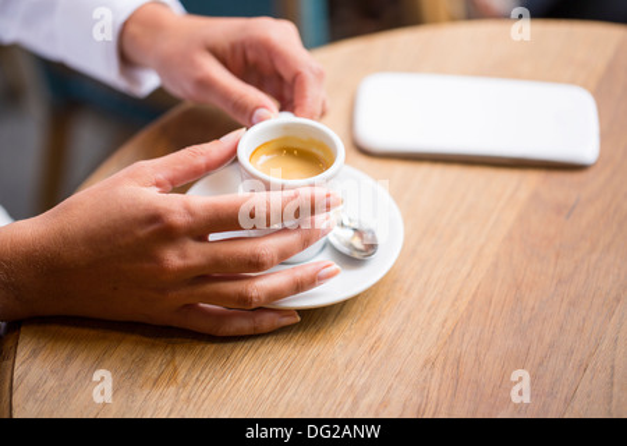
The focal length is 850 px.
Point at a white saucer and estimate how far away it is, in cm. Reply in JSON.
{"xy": [357, 206], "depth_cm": 45.0}
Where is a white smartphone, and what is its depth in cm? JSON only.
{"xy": [475, 120], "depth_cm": 49.9}
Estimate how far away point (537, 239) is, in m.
0.450
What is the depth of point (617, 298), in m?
0.427
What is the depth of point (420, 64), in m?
0.554
